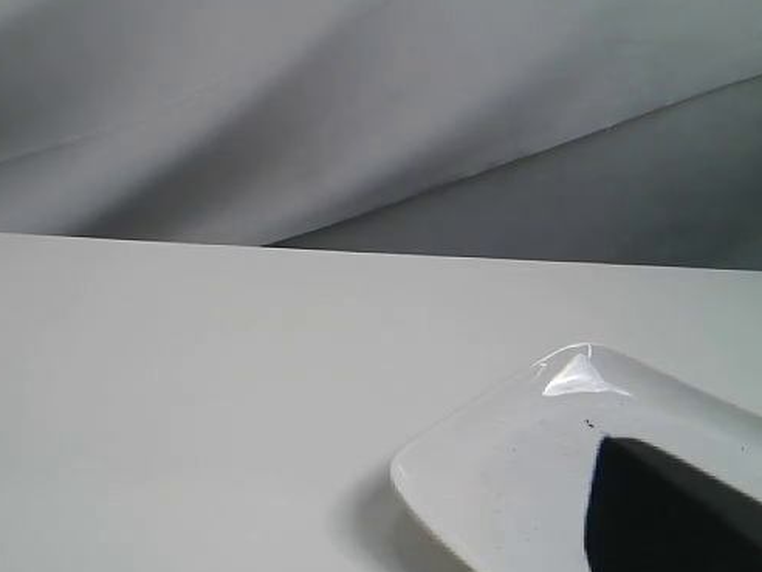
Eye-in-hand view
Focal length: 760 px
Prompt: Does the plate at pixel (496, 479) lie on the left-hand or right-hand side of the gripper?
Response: Right

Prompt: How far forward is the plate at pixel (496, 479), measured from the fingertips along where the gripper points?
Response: About 9.7 inches

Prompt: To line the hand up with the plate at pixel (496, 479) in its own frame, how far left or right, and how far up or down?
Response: Right: 4.4 inches, down: 5.8 inches

